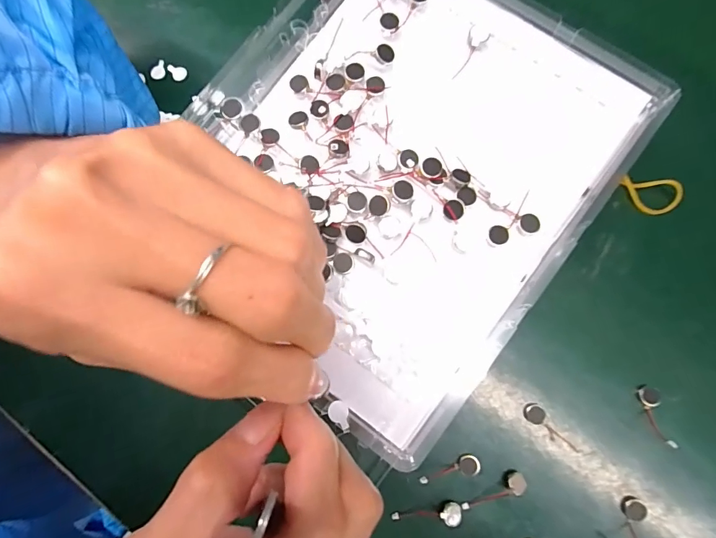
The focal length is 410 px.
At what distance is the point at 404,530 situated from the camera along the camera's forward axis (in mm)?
207

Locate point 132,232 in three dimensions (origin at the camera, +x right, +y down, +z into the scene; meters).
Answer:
(-0.043, -0.007, 0.080)

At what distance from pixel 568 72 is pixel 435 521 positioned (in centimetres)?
23.2

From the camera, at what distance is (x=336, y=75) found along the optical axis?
201mm

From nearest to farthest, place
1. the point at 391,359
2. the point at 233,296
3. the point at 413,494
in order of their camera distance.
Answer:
1. the point at 233,296
2. the point at 391,359
3. the point at 413,494

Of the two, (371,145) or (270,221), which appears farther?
(371,145)

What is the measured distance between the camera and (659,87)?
0.636 feet

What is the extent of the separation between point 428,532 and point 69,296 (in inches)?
7.94

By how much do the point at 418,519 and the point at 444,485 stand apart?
0.83 inches

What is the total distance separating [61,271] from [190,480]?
5.8cm

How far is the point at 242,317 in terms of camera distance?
8.5 cm

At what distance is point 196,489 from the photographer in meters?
0.10

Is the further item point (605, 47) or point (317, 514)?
point (605, 47)

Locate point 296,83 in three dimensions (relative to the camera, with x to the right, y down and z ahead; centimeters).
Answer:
(-3.0, -9.1, 20.2)

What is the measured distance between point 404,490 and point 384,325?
9.0 cm

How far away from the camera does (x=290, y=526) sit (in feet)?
0.32

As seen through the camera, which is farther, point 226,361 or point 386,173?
point 386,173

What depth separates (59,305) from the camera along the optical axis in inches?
2.99

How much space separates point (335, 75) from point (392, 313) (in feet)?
0.39

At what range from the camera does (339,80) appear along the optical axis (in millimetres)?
201

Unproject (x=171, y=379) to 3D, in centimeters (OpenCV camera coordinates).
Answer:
(-3.8, 2.2, 8.4)

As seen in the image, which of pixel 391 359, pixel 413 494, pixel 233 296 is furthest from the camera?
pixel 413 494

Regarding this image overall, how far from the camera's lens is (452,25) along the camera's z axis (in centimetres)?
21.4
